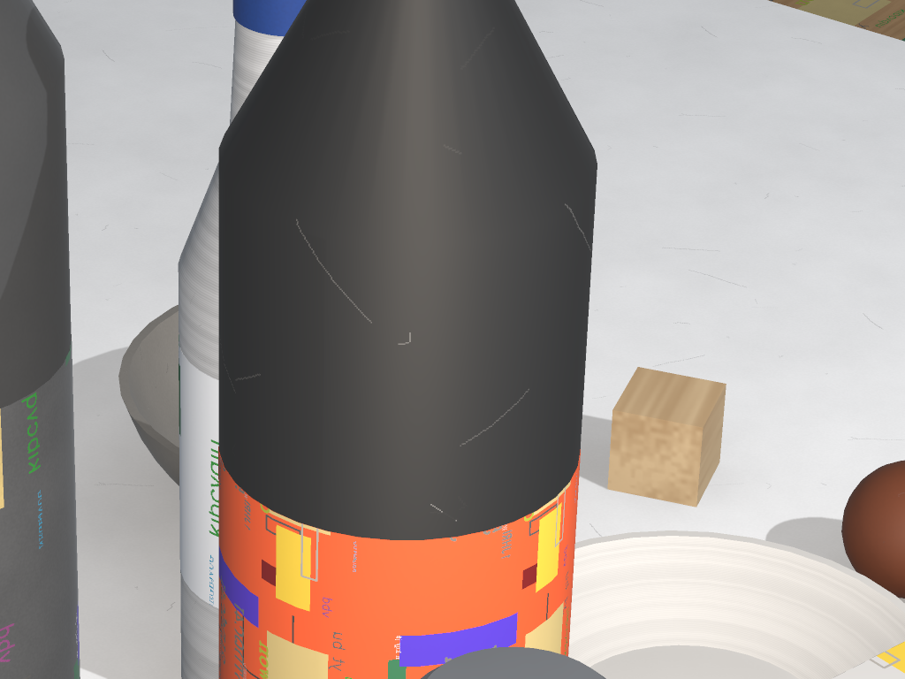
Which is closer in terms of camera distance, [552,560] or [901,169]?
[552,560]

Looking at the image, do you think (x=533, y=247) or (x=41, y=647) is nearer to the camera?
(x=533, y=247)

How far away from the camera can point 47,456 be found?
856 mm

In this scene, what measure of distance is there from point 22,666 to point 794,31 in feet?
2.119

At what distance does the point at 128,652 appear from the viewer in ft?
3.333

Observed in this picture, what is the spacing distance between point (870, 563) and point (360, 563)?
0.287 metres

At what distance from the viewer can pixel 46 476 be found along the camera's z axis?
2.816 ft

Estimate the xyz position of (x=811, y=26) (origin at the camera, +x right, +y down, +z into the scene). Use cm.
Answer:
(15.2, -13.2, 143.4)

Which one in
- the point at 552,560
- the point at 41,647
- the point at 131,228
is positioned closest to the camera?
the point at 552,560

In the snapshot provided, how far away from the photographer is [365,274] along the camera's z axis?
75.5cm

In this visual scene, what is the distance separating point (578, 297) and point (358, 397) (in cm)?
5.8

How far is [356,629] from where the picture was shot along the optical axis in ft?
2.629

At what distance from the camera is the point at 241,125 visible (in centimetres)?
77.8

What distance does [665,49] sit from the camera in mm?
1409

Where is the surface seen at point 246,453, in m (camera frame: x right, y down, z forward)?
(-0.049, 0.027, 0.799)

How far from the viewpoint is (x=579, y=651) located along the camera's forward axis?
1.012 meters

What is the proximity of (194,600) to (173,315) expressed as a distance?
0.511 ft

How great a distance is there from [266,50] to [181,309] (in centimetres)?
8.4

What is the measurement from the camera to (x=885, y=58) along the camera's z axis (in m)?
1.408

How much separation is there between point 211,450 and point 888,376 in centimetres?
32.0

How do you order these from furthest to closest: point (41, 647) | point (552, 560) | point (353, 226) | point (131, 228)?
point (131, 228) > point (41, 647) > point (552, 560) > point (353, 226)

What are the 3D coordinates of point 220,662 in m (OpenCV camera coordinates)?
(-0.058, 0.081, 0.847)
